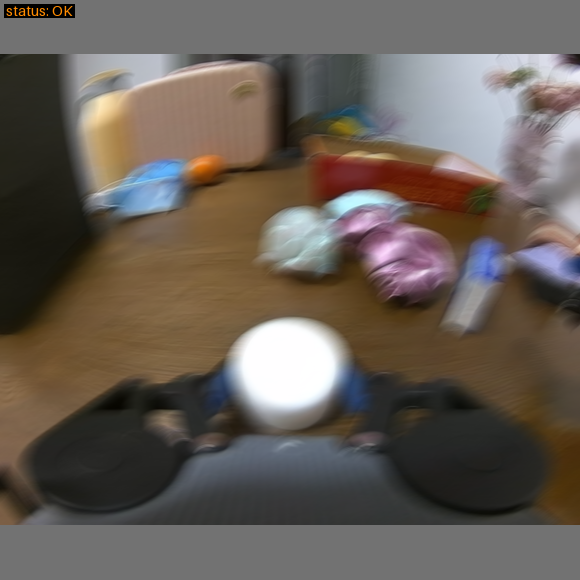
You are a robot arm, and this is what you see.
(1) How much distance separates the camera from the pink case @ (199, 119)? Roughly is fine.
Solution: Roughly 427 millimetres from the viewpoint.
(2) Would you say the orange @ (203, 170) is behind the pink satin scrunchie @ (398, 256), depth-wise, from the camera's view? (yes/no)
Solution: yes
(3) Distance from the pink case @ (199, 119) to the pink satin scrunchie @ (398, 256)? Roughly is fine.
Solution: Roughly 466 millimetres.
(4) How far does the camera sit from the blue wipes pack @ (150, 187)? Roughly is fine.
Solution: Looks like 340 millimetres.
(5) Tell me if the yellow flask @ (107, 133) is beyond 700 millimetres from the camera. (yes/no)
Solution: no
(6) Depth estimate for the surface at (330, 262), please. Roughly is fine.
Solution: The surface at (330, 262) sits about 221 millimetres away.
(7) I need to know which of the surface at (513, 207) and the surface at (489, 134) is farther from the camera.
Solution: The surface at (489, 134) is further away.
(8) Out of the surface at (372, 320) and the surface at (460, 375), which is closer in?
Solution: That would be the surface at (460, 375).
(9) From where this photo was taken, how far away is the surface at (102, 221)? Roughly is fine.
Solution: I'd say 374 millimetres.
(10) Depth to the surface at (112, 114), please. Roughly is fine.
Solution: The camera is 402 millimetres from the surface at (112, 114).
